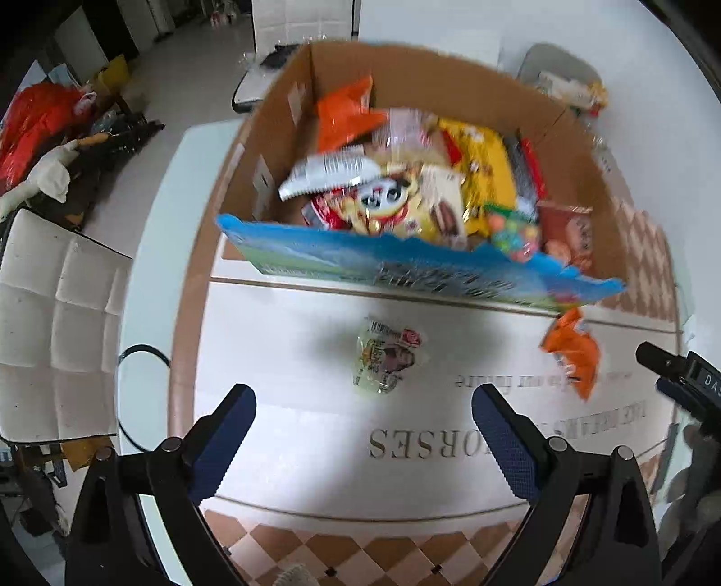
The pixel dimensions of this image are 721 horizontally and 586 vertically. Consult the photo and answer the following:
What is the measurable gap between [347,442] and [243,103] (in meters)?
0.964

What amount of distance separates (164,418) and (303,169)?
0.278 meters

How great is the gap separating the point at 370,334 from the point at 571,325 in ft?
0.739

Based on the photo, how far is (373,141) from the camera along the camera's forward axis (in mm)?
256

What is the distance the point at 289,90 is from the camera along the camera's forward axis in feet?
0.664

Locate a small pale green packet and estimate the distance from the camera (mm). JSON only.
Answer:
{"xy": [387, 355], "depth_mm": 212}

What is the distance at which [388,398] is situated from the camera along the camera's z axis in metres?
0.235

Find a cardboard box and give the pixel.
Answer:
(581, 149)

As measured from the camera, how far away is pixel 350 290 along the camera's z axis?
0.826 feet

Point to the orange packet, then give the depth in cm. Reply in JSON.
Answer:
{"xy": [572, 352], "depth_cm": 23.5}

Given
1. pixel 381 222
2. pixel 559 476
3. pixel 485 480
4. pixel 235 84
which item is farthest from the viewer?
pixel 235 84

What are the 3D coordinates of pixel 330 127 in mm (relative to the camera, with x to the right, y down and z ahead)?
(-33, -182, 239)

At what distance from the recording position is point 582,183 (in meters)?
0.214

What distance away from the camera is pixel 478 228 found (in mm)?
241

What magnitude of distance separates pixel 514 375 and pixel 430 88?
336mm

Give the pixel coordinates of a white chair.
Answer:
[59, 342]

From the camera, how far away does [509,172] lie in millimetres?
243

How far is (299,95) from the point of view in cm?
23.1

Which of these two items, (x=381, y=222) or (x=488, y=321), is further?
(x=488, y=321)

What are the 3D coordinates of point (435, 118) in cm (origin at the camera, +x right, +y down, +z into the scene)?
(8.6, -22.1, 26.4)

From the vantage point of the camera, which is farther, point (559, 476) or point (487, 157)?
point (487, 157)
